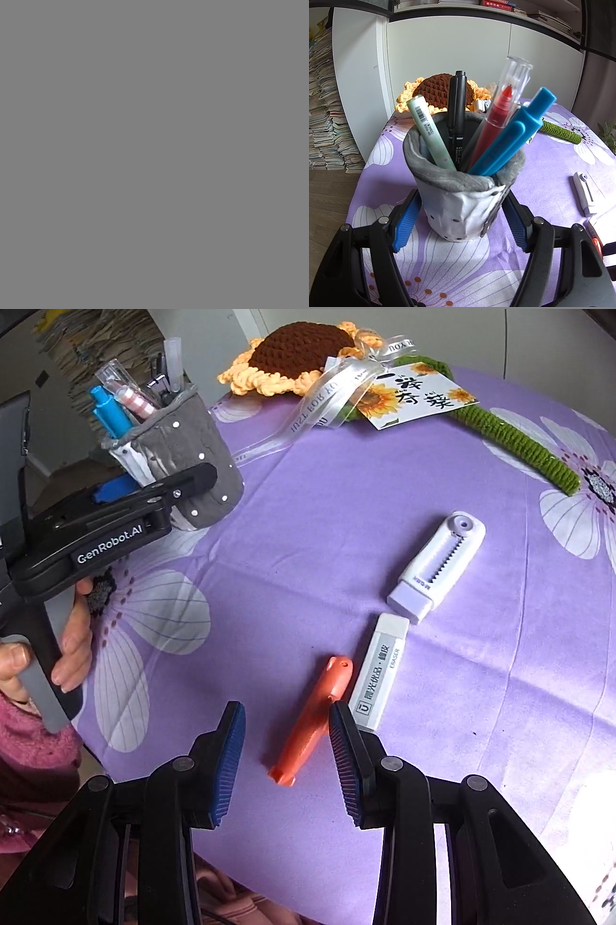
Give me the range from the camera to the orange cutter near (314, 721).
roughly 126 millimetres
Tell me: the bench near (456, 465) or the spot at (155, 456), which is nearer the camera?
the spot at (155, 456)
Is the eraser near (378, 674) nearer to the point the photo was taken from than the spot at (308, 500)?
yes
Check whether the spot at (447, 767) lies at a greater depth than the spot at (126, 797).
yes
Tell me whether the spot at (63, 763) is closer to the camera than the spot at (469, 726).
no
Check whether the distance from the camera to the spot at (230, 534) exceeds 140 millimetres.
yes
